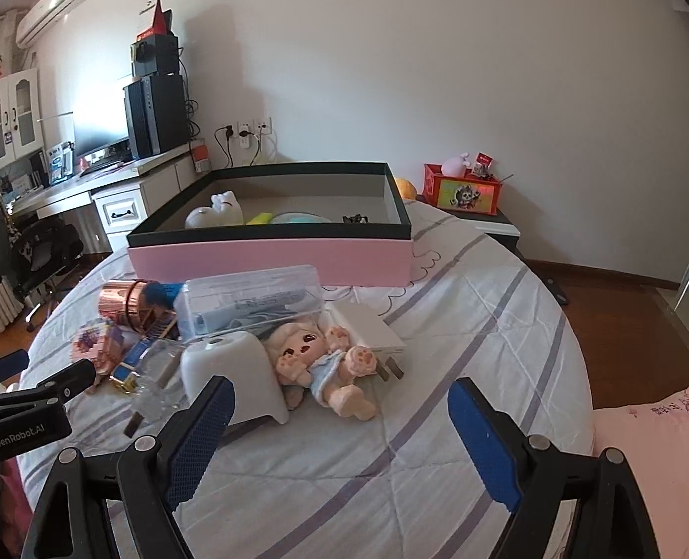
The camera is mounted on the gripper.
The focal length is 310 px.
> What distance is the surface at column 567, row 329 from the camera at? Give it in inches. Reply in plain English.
The surface at column 567, row 329 is at a depth of 8.5 inches.
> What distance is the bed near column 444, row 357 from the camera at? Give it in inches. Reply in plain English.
The bed near column 444, row 357 is at a depth of 7.7 inches.
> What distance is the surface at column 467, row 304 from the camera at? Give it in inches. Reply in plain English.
The surface at column 467, row 304 is at a depth of 9.5 inches.
